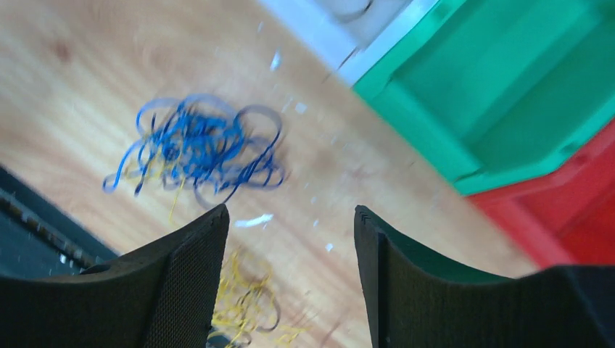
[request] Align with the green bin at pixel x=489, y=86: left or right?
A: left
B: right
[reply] B
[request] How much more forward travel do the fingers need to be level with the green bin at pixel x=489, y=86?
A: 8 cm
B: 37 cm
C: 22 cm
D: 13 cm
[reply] D
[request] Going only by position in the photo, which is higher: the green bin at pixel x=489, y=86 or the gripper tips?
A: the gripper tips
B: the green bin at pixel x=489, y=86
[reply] B
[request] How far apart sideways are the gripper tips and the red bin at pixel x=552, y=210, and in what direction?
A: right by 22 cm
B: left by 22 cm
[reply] A
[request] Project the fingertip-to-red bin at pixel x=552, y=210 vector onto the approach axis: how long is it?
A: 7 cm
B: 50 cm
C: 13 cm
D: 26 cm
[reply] A
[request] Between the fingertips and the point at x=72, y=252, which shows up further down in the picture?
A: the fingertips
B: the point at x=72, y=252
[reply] B
